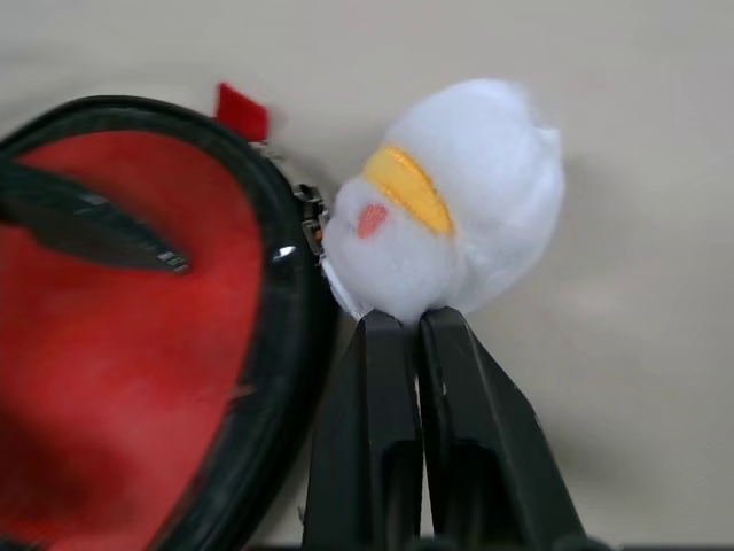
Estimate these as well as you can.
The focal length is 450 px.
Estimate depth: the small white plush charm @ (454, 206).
About 90 mm from the camera.
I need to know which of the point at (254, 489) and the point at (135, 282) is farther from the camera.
The point at (135, 282) is more distant.
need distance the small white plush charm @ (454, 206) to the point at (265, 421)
approx 77 mm
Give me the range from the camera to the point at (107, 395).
Somewhere near 137 mm.
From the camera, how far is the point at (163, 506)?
120 mm from the camera.
